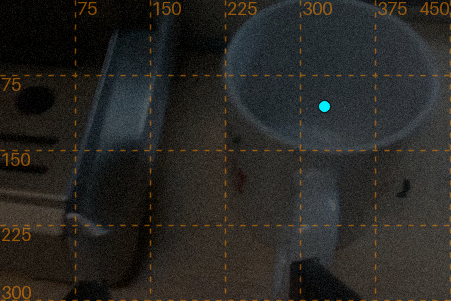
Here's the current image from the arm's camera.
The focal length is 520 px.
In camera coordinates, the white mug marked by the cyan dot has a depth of 27.3 cm.
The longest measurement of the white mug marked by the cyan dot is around 11.9 cm.
